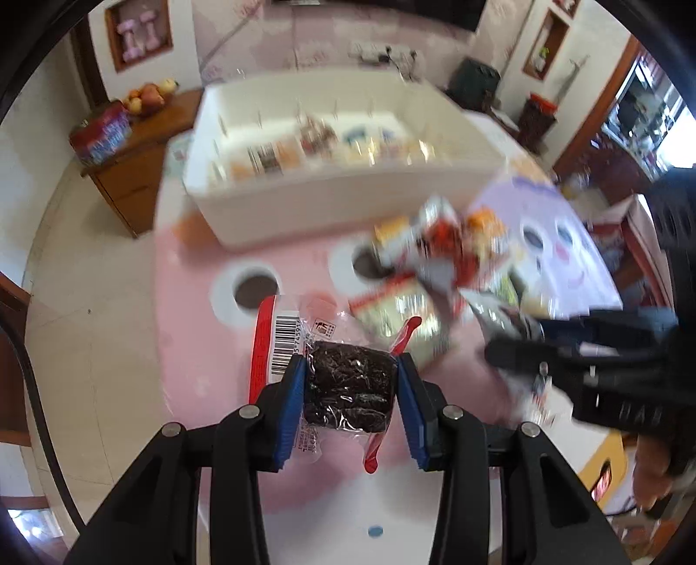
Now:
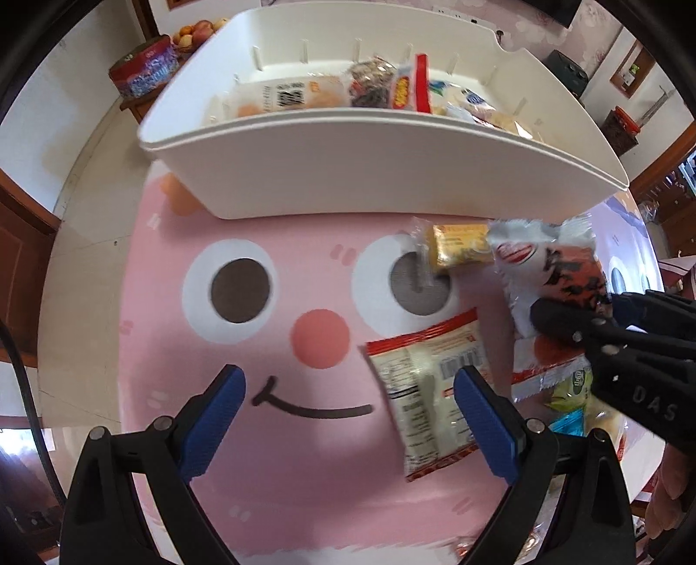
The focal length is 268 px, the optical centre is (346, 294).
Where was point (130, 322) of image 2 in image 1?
[170, 336]
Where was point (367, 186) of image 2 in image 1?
[328, 209]
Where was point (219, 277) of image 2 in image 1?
[236, 287]
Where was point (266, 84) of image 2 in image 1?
[247, 149]
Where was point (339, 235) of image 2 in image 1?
[314, 245]
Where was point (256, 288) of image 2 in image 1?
[268, 288]
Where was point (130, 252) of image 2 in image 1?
[156, 284]
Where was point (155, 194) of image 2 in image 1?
[167, 239]
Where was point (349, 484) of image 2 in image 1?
hidden
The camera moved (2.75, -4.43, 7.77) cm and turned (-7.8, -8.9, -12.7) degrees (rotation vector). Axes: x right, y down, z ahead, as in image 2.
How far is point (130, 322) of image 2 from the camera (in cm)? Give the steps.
Match in image 1: (170, 336)
Lens distortion: too large to triangulate
Depth ≈ 14.4 cm
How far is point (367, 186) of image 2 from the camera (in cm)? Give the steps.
Match in image 1: (328, 209)
Lens distortion: small
With the camera's turn undone = (328, 209) rotated by (7.8, 8.9, 12.7) degrees = (394, 169)
Disparity in x = 394 - 367 = 27 px
Pixels from centre = 394 - 346 = 48 px
Depth = (focal length × move right - pixels from centre × move ahead) / disparity = (268 × 2.75 - 48 × 7.77) / 27 = (737 - 372.96) / 27 = 364.04 / 27 = 13.5 cm
